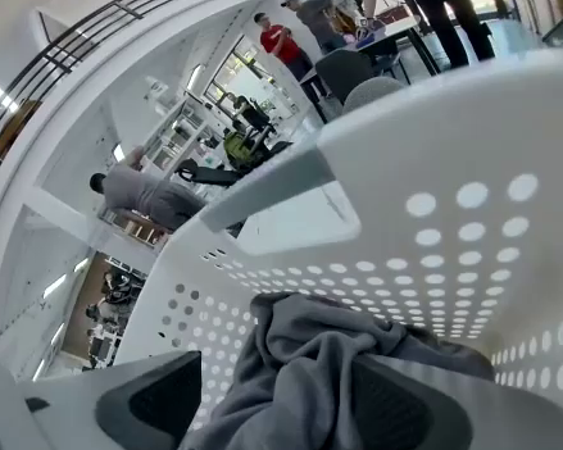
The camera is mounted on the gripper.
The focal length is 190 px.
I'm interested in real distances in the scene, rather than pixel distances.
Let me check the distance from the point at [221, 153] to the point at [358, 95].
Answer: The distance is about 207.9cm.
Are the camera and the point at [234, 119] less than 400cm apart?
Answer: No.
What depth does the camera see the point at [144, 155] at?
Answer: 202.0cm, roughly.
